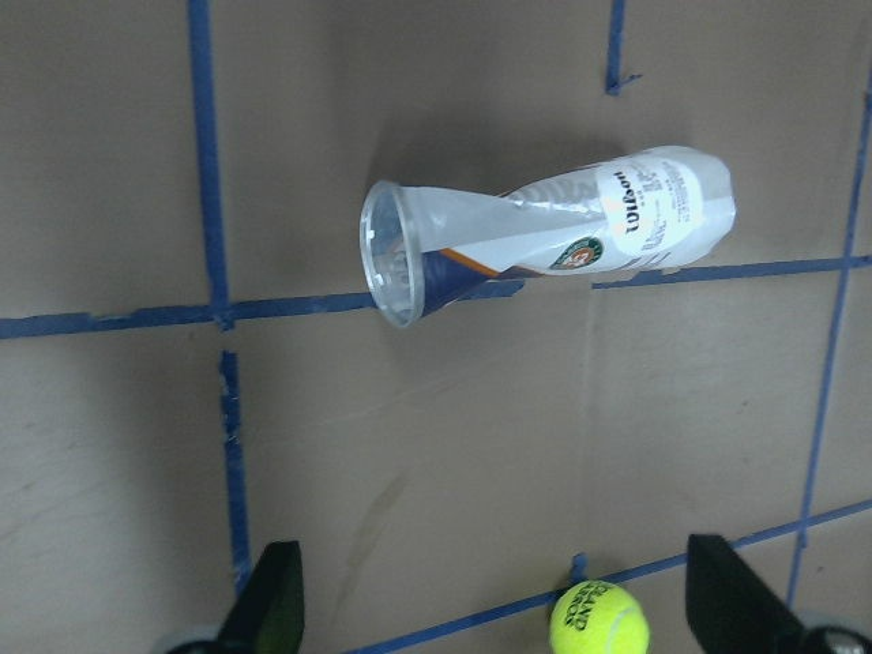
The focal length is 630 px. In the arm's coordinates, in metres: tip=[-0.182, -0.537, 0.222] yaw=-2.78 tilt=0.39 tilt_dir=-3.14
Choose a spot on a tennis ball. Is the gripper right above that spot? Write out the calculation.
Tennis ball: pixel (597, 619)
Going straight down, the gripper lands at: (320, 344)
Gap right in the image ≈ 0.169 m
Gap up in the image ≈ -0.202 m
Image right, in the arm's axes = (cos(yaw), sin(yaw)) = (cos(-2.78), sin(-2.78)) = (-0.935, -0.354)
Image up, in the arm's axes = (-sin(yaw), cos(yaw)) = (0.354, -0.935)
Move = gap right × image right + gap up × image up = 0.169 × (-0.935, -0.354) + (-0.202) × (0.354, -0.935) = (-0.230, 0.129) m
Target = tip + move = (-0.182, -0.537) + (-0.230, 0.129) = (-0.412, -0.408) m
Length of the move = √((-0.230)² + 0.129²) = 0.264 m
Lined up (within 0.02 m)? 0.264 ≥ 0.02, so no
